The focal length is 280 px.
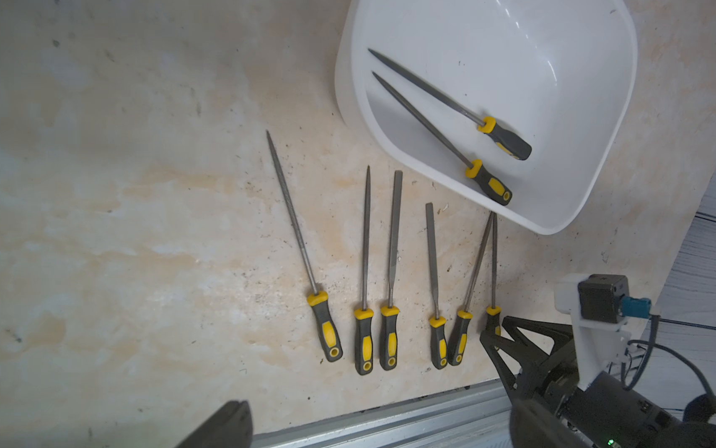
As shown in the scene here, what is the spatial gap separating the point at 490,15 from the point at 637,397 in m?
0.316

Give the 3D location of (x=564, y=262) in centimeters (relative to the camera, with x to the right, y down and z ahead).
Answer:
(28.5, 5.0, 37.1)

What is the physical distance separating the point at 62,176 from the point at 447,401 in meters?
0.398

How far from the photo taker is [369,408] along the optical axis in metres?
0.286

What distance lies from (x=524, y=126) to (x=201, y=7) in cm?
27.3

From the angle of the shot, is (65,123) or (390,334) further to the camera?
(390,334)

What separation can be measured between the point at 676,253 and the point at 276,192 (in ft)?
2.513

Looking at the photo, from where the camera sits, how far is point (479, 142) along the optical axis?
260 millimetres

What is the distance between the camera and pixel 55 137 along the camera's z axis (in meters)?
0.154

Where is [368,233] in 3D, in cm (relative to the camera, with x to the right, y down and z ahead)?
(1.0, 0.8, 23.4)

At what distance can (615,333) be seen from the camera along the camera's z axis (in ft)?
0.699

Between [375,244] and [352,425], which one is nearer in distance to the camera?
[375,244]

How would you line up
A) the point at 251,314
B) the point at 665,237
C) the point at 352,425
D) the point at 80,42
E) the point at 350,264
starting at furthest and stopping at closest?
the point at 665,237 → the point at 352,425 → the point at 350,264 → the point at 251,314 → the point at 80,42

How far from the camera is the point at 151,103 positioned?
0.546 ft

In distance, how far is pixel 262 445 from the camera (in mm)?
241

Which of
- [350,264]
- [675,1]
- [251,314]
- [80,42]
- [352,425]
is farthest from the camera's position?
[675,1]

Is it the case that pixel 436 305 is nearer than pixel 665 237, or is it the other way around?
pixel 436 305

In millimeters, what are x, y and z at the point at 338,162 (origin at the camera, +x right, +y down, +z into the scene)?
(-14, -42, 215)

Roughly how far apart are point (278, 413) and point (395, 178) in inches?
8.55

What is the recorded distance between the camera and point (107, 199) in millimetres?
167

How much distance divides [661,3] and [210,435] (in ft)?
1.783

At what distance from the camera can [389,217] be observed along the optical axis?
0.798 feet

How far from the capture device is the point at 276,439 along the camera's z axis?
24.6 centimetres
